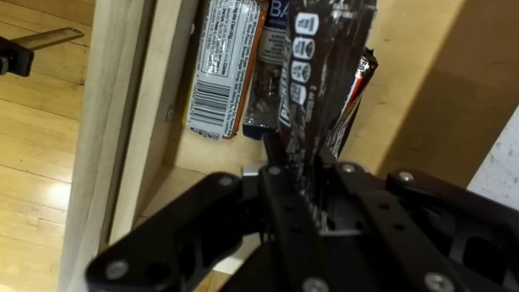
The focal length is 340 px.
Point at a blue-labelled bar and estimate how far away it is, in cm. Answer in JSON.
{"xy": [271, 39], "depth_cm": 23.8}
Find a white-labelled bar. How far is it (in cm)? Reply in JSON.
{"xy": [223, 55], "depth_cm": 23.4}
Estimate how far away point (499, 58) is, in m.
0.251
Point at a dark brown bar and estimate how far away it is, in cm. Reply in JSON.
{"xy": [325, 55], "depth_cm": 11.4}
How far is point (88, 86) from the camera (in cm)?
16.2
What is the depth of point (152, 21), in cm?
16.2
